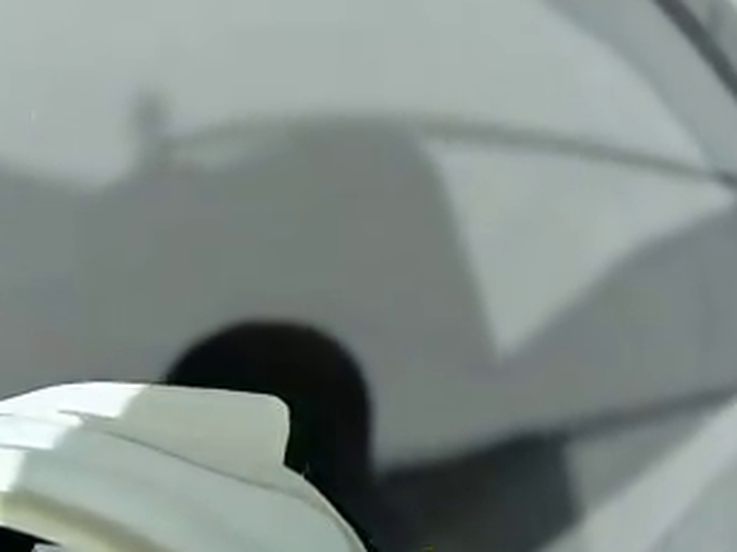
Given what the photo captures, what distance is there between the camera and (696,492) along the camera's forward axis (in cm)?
21.8

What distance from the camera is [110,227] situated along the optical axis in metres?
0.16

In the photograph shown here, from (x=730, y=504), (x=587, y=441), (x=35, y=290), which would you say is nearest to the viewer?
(x=35, y=290)

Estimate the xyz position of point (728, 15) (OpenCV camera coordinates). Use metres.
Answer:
(0.257, -0.213, 0.281)

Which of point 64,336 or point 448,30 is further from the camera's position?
point 448,30

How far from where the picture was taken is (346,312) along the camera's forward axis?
6.94 inches

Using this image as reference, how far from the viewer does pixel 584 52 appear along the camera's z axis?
0.737ft

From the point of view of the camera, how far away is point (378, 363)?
0.18 metres

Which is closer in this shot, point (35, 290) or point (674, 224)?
point (35, 290)

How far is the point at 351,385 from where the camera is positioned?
17.4 centimetres

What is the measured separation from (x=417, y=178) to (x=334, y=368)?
7.6cm

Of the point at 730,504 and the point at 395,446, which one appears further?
the point at 730,504

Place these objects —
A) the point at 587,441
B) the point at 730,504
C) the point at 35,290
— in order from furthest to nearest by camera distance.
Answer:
the point at 730,504
the point at 587,441
the point at 35,290

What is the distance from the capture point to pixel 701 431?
0.727 feet

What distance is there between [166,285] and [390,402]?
0.09 m

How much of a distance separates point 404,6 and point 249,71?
7.3 centimetres

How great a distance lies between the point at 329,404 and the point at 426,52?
14.4cm

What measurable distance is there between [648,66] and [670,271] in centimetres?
11.6

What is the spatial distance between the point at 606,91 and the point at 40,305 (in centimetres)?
25.7

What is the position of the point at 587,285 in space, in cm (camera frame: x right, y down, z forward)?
(9.3, 0.2, 20.7)

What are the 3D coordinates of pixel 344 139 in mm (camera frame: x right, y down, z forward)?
(-9, -50, 184)

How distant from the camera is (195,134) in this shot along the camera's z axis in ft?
0.56

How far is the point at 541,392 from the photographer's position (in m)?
0.19
